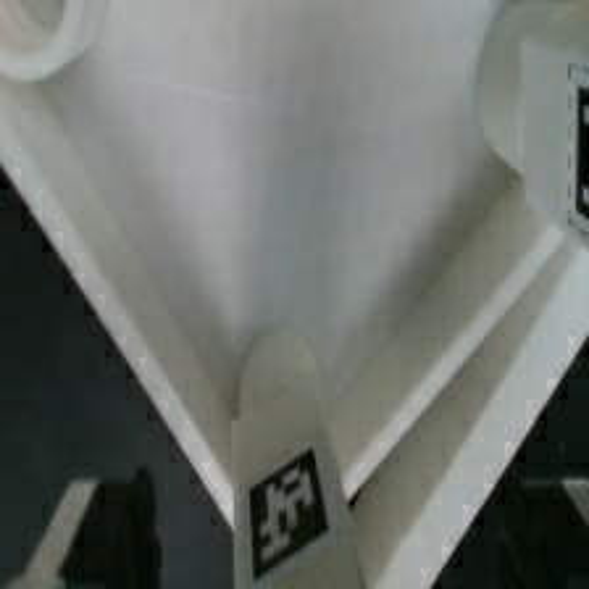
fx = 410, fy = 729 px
<question>the spot at (67, 345) further from lens than the spot at (67, 98)</question>
<answer>yes</answer>
<question>the spot at (529, 435) further from lens than the spot at (366, 379)</question>
<answer>yes</answer>
<question>does the spot at (437, 85) exceed 6.6 cm in distance from the camera</question>
<answer>yes</answer>
<question>camera to the spot at (400, 416) distance pls
Tell me briefly.</question>
<answer>15.2 cm, roughly.</answer>
<question>Less than 40 cm between the lens and the spot at (385, 393)?</question>
<answer>yes</answer>
<question>Please determine how far apart the spot at (385, 393) and the spot at (437, 85) are. Tell me briefly.</question>
<answer>Straight line: 6.8 cm.</answer>
